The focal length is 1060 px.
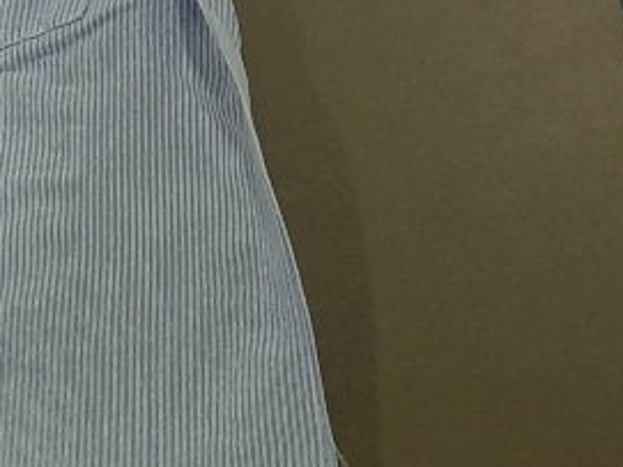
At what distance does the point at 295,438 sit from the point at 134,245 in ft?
0.301

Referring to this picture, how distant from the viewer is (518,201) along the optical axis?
1.157 feet

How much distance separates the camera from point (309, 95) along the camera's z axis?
15.14 inches

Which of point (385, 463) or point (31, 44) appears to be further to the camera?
point (31, 44)

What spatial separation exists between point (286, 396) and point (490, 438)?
0.064 meters

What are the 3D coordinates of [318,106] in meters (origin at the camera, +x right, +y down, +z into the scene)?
(0.002, -0.045, 0.382)

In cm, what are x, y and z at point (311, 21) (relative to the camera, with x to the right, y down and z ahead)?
(0.0, -7.8, 39.9)

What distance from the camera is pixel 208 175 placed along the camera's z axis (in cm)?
37.4

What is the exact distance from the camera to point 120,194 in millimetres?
377

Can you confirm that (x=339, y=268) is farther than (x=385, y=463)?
Yes

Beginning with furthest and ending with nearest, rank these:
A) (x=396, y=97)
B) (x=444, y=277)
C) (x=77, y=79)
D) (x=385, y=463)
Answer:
1. (x=77, y=79)
2. (x=396, y=97)
3. (x=444, y=277)
4. (x=385, y=463)

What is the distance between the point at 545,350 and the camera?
328 mm

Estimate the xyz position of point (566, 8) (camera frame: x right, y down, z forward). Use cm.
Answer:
(9.0, -7.9, 38.3)

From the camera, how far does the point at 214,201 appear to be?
368 mm

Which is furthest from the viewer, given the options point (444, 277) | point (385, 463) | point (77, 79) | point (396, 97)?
point (77, 79)

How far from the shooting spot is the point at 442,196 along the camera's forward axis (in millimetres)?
358

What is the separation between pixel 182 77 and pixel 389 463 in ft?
0.539

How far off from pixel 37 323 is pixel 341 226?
0.108 m

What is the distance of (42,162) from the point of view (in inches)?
15.31

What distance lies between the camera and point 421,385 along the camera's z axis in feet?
1.081

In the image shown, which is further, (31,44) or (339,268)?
(31,44)

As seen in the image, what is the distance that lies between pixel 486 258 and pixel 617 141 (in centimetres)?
6.0
